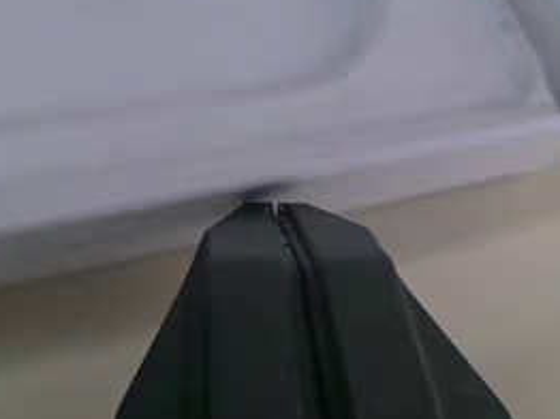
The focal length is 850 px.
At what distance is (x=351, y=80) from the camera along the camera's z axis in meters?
0.12

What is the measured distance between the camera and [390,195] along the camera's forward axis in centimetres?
11.9

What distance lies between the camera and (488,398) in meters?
0.07

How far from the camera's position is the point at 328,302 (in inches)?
2.81

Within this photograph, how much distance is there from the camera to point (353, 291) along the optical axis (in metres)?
0.07

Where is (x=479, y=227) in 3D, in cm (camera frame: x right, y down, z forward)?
(2.9, 0.3, 12.8)

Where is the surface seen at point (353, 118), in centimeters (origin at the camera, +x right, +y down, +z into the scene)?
(1.0, -1.3, 11.9)

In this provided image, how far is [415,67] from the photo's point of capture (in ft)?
0.43

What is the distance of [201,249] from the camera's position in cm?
7.8

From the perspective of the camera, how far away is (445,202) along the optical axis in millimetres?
125

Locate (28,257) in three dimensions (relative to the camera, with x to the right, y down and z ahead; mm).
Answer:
(-27, 5, 89)

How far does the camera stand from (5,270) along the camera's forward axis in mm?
89

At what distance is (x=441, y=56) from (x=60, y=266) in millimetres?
72
